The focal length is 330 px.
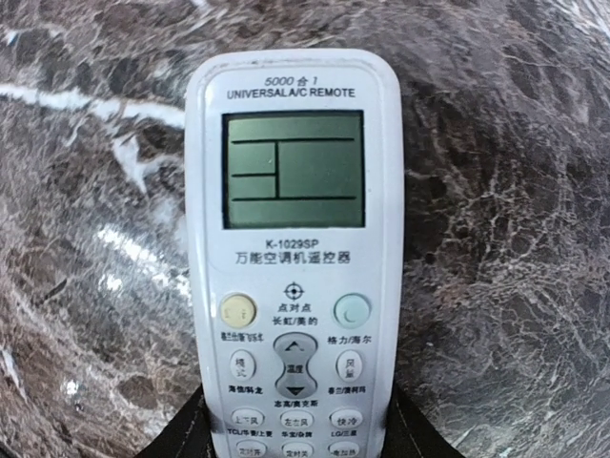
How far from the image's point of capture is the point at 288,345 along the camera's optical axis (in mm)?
72

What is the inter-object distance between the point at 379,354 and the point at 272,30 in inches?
3.67

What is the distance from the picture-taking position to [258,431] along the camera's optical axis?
0.076 meters

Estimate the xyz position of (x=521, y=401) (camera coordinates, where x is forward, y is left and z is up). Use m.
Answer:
(0.094, -0.088, -0.067)

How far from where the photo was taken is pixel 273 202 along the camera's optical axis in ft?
0.224

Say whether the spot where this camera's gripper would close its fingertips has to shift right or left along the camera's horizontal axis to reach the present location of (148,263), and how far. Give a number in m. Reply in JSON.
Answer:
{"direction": "left", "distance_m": 0.046}

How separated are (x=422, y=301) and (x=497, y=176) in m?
0.044

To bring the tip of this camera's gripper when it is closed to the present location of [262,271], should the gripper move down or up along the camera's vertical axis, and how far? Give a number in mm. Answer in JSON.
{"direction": "up", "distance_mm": 43}

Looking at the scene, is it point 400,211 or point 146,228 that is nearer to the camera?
point 400,211

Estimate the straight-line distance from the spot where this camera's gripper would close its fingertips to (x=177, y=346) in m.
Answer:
0.041

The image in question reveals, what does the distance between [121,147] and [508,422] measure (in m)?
0.173

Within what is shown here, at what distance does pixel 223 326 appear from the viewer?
2.83 inches

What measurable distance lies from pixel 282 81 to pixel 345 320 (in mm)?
54

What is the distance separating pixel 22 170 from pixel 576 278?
0.692ft

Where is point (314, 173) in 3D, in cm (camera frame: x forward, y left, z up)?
(6.7, -0.4, 1.2)

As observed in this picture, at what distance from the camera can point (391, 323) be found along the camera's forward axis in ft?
0.235

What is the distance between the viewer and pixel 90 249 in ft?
0.310

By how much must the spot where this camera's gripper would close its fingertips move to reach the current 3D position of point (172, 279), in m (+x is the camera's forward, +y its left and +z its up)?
(0.001, 0.038, 0.037)

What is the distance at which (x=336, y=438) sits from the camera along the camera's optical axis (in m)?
0.076

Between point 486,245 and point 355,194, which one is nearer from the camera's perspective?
point 355,194

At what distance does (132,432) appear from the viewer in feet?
0.339

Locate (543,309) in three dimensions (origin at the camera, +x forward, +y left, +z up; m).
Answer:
(0.090, -0.087, -0.028)

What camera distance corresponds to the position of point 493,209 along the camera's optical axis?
3.43 inches

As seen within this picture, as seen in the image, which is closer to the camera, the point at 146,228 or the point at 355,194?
the point at 355,194

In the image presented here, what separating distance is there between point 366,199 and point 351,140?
1.3cm
